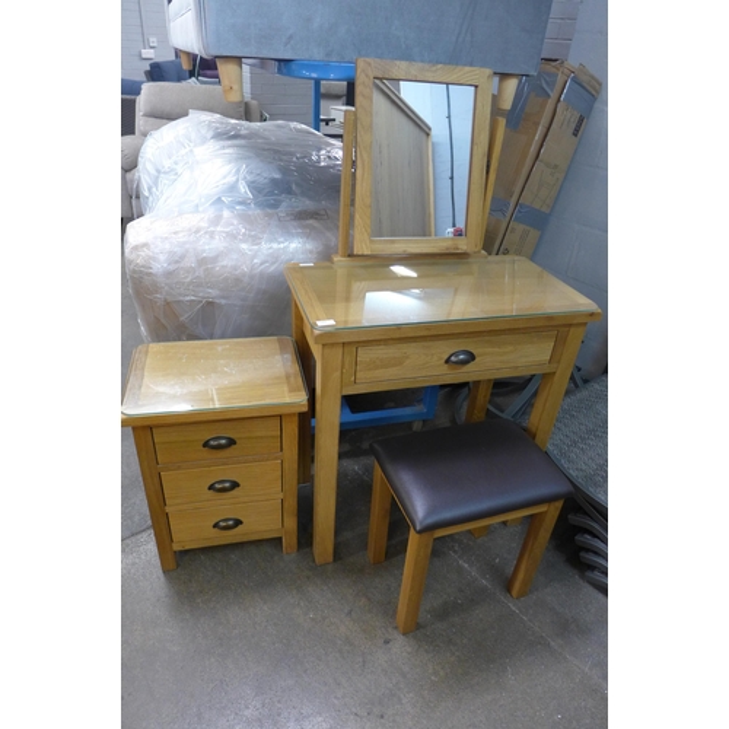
farthest of the oak dressing table at (425,343) and the mirror glass at (420,156) = mirror glass
est. distance the glass table top at (427,290) to the dressing table leg at (327,449) (meters) = 0.54
estimated depth of the bedside chest at (217,439) (meters) = 1.97
the glass table top at (427,290) distance from lens (meters) = 2.05
sensor-to-dressing table leg at (327,449) distance (meters) = 2.01
lens-to-point (486,365) distance (meters) = 2.00
point (563,576) camera depth (meters) = 2.27
